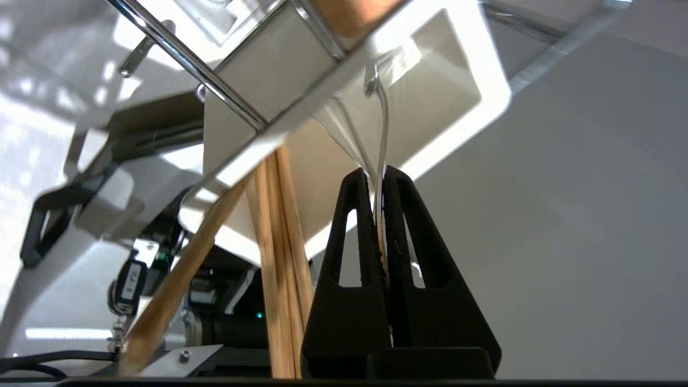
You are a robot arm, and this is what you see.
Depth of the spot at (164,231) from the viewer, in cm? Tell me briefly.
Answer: It's roughly 53.7 centimeters from the lens.
